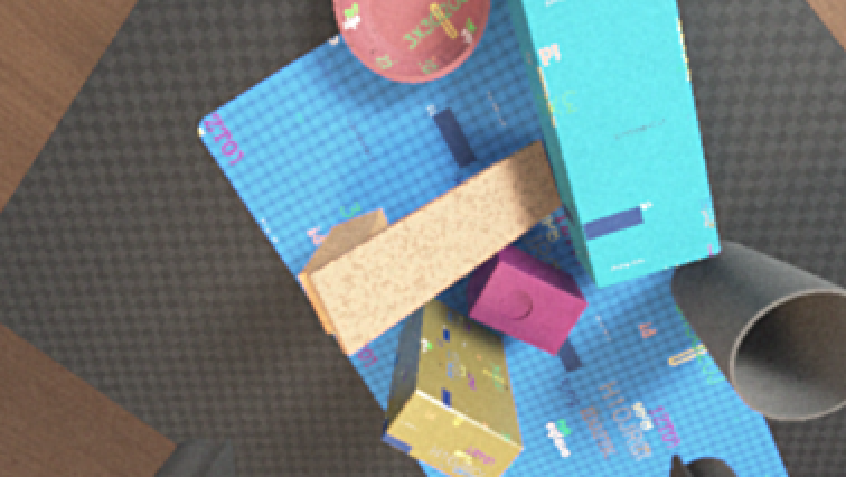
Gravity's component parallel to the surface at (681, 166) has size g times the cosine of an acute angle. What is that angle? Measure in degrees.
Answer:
approximately 90°
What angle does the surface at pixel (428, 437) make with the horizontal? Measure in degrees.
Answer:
approximately 0°
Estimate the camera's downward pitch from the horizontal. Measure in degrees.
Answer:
approximately 73°
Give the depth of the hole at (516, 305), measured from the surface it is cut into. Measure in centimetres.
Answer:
approximately 0.4 cm
